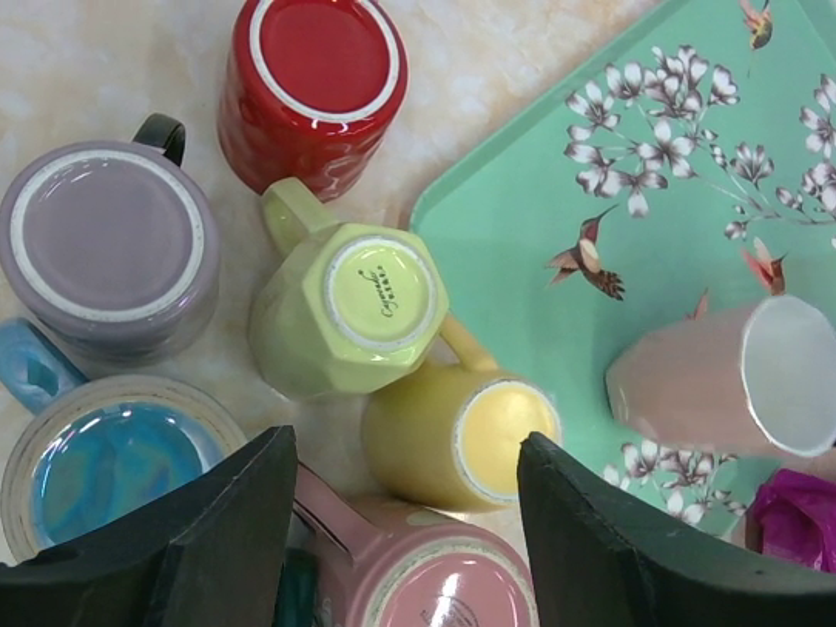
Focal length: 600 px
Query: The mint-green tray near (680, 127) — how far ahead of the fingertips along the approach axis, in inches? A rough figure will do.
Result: 14 in
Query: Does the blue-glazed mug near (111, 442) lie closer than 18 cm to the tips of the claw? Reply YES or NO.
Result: YES
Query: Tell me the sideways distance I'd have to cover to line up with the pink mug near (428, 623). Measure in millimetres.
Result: 10 mm to the right
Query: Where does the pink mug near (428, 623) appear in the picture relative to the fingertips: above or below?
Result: below
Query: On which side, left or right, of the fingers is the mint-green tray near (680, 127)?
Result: right
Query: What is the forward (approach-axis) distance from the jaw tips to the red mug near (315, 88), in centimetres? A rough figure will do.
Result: 19 cm
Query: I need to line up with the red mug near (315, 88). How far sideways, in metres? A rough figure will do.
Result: 0.04 m to the left
